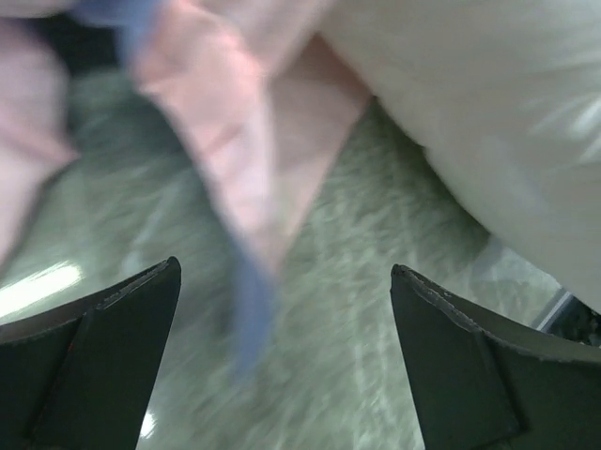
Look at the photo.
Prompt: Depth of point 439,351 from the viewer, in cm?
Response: About 9.7 cm from the camera.

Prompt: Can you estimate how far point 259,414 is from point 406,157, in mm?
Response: It comes to 286 mm.

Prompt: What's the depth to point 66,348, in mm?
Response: 78 mm or so.

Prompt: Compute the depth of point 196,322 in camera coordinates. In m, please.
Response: That's 0.261 m.

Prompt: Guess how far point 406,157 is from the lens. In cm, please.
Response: Approximately 39.4 cm.

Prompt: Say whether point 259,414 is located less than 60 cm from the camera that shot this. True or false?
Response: true

